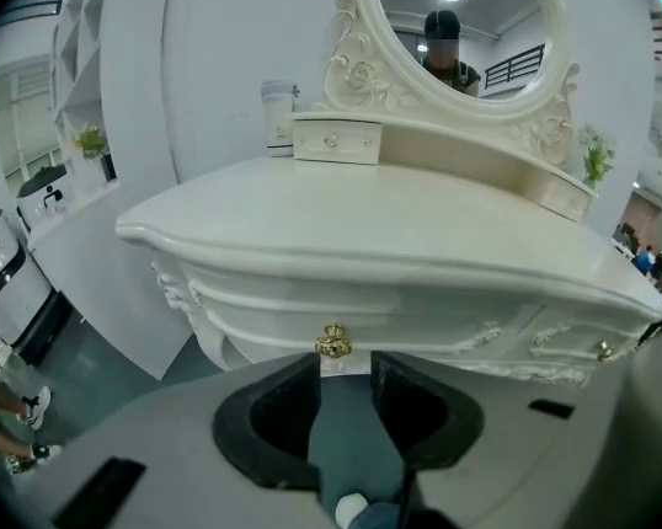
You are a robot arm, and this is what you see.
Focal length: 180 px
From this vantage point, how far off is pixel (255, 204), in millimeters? 165
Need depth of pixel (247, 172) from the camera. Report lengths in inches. 11.1
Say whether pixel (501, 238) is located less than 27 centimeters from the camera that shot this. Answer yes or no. Yes
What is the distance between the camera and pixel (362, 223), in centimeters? 13.5
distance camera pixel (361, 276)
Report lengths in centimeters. 10.7
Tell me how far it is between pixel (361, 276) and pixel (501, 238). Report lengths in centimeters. 14.0
